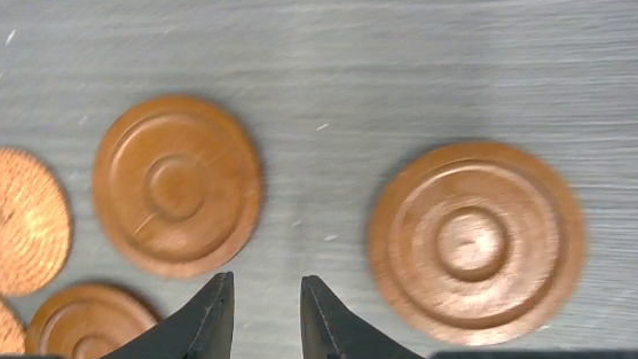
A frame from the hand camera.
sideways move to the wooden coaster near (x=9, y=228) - 0.175 metres left.
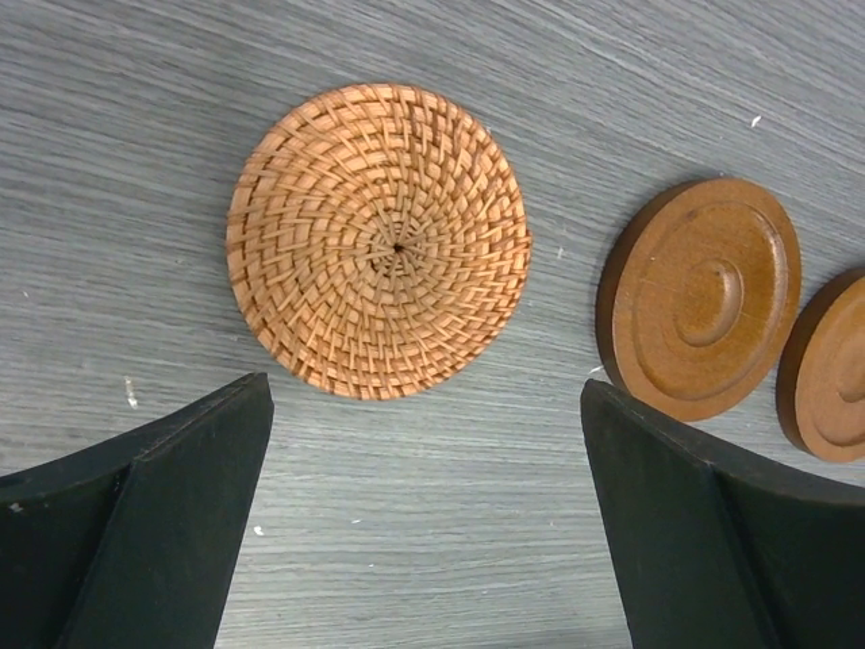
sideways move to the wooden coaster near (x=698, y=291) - 0.119 metres right.
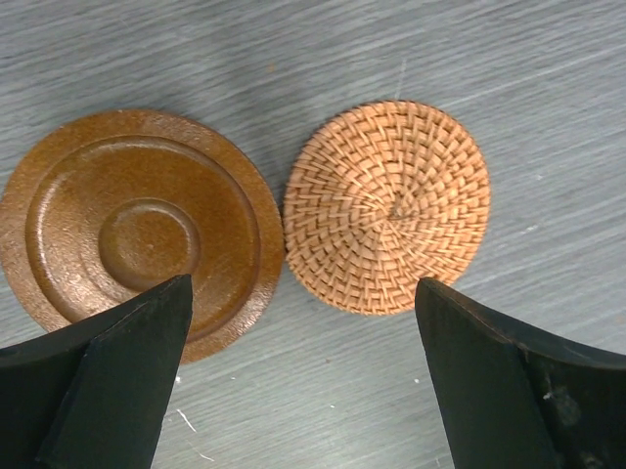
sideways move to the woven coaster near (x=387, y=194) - 0.037 metres right.
